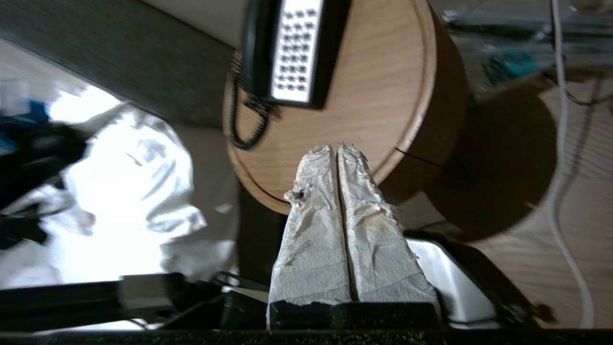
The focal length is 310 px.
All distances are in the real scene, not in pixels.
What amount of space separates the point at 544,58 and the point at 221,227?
3.028 ft

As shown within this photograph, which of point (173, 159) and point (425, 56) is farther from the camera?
point (173, 159)

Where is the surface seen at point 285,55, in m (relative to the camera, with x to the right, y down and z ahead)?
(-0.034, -0.176, 0.454)

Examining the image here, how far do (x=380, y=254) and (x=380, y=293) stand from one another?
1.0 cm

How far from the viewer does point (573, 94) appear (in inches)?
28.62

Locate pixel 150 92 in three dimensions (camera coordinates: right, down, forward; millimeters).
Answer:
(-384, -201, 744)

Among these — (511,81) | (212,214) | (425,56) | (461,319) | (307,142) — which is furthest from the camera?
(212,214)

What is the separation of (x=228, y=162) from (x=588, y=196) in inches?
36.62

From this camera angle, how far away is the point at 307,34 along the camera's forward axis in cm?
42.3

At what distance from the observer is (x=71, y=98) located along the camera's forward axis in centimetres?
85.5

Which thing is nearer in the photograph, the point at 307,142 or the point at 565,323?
the point at 307,142

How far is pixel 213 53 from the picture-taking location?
2.849ft

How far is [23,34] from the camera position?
577 millimetres

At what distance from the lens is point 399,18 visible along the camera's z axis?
0.377 m

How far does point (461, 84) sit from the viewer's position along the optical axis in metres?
0.428

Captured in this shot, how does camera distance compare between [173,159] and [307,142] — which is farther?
[173,159]

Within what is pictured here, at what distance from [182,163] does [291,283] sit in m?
0.815

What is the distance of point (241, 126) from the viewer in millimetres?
578

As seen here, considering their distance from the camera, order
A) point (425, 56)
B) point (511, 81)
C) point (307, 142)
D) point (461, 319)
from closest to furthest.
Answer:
point (425, 56)
point (307, 142)
point (461, 319)
point (511, 81)

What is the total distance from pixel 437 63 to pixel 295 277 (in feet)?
1.129

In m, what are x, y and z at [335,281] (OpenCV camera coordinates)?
(0.006, 0.023, 0.068)

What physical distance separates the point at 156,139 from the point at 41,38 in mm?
292

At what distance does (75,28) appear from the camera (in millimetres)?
633
